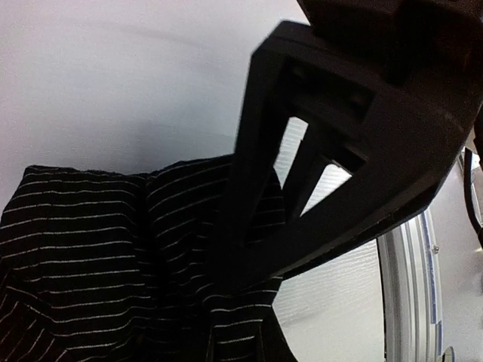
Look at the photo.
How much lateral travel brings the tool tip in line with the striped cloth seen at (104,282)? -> 46 mm to the left
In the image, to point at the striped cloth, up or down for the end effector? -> up
